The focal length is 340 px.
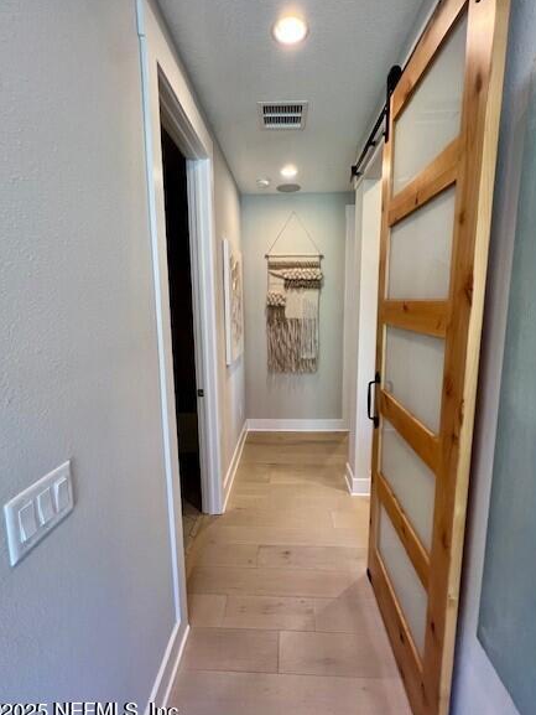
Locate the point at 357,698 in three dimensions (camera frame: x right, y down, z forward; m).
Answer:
(0.34, 1.28, 1.30)

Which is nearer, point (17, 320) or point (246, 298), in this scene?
point (17, 320)

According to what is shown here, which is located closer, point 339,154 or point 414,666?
point 414,666

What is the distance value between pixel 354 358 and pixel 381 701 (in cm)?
186

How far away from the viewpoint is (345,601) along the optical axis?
171 centimetres

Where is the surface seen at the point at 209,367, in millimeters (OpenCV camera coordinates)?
(-369, 61, 2182)

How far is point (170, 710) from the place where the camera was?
4.13ft

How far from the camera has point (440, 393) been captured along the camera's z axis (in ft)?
3.50

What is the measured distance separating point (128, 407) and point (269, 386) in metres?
2.81

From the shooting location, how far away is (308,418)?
151 inches

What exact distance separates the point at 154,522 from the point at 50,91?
4.11 ft

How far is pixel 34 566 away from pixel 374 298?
2.25 metres

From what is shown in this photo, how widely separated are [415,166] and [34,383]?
4.46 feet

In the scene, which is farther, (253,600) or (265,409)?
(265,409)

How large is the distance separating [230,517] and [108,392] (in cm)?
178

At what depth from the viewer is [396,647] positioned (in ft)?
4.62

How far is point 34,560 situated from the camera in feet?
2.16

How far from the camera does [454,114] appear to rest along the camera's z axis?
94cm

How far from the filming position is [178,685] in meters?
1.35

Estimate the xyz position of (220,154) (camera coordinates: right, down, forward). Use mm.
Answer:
(-329, -1439, 2373)

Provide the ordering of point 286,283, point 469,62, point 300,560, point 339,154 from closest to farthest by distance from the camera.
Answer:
point 469,62 → point 300,560 → point 339,154 → point 286,283

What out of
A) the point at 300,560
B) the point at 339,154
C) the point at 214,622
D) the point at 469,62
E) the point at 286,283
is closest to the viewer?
the point at 469,62

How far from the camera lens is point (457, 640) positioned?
107 cm
